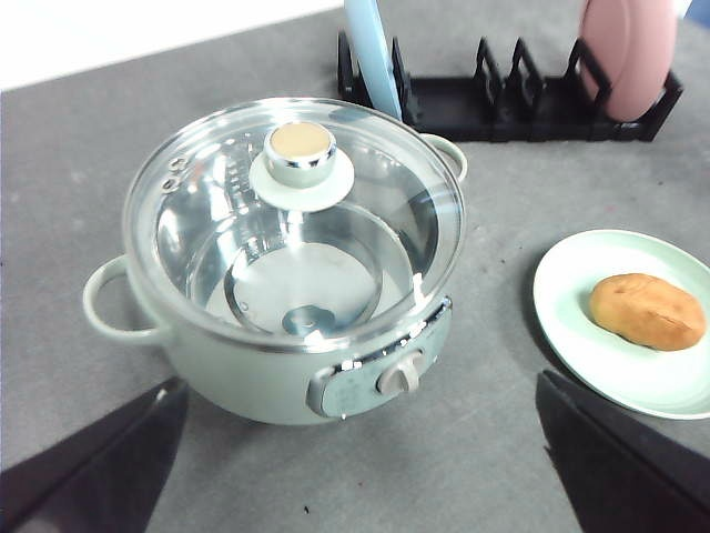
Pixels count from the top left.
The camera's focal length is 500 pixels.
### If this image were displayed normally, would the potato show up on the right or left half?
right

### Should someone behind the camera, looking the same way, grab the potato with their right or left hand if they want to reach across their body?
left

